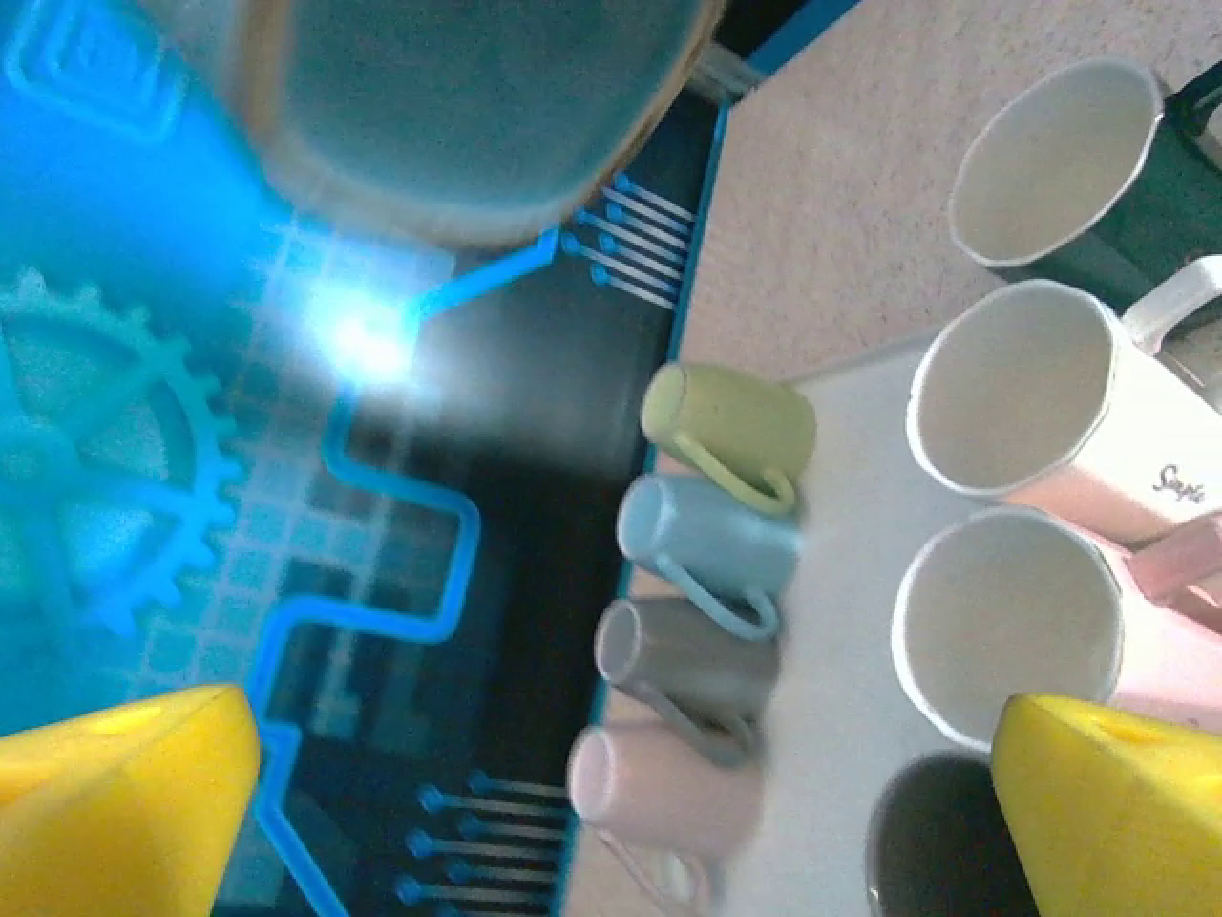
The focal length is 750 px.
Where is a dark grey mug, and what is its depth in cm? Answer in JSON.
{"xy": [1089, 186], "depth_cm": 29.9}
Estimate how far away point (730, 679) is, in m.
0.469
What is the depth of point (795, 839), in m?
0.431
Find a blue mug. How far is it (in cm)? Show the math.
Pixel: (680, 526)
Opposite edges: (619, 512), (783, 585)
Span in the image = √((783 - 619)² + (585 - 512)²) = 180 px
Actual span ≈ 12.0 cm
Distance from the camera = focal length · actual span / span in the image = 750 · 12.0 / 180 = 50.0 cm
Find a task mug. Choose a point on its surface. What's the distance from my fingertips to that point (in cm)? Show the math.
Where the fingertips would meet: at (621, 730), depth ≈ 9.3 cm
Task mug: at (739, 428), depth ≈ 50.0 cm
Ahead = object depth - fingertip depth = 50.0 - 9.3 = 40.7 cm
Right of the fingertips ≈ 8.5 cm
Down from the fingertips ≈ -5.3 cm
Distance = √(ahead² + right² + down²) = √(40.7² + 8.5² + (-5.3)²) = 41.9 cm
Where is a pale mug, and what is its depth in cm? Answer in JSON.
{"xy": [1045, 405], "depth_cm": 30.3}
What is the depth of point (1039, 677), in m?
0.269
